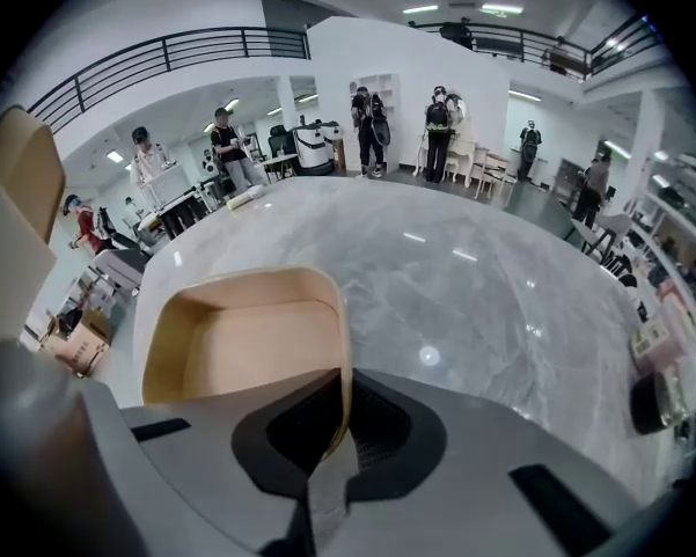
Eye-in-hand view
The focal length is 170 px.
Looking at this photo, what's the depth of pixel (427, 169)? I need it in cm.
I'd estimate 253.1 centimetres.

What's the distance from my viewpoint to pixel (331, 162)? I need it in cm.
Its depth is about 346.4 centimetres.

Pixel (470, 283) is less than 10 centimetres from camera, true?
nope

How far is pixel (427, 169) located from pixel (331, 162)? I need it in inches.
Around 81.0 inches, point to point.

